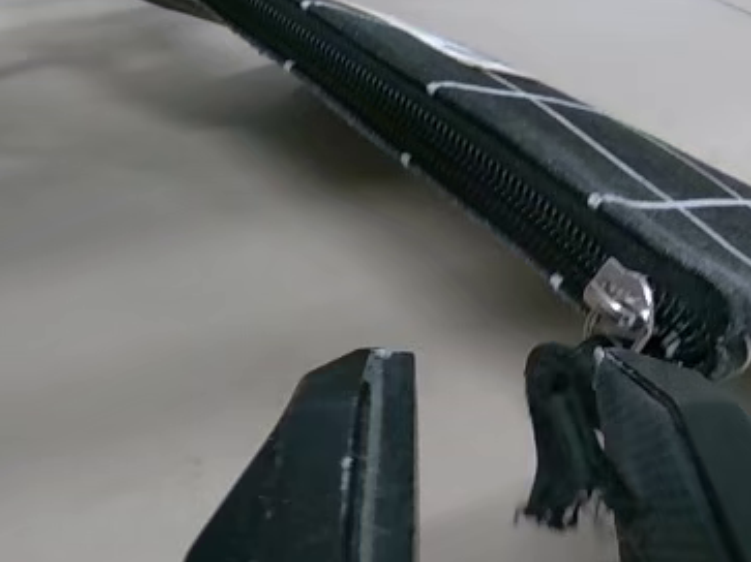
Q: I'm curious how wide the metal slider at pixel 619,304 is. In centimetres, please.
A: 1.1
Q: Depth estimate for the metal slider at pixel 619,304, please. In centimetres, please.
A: 12.3
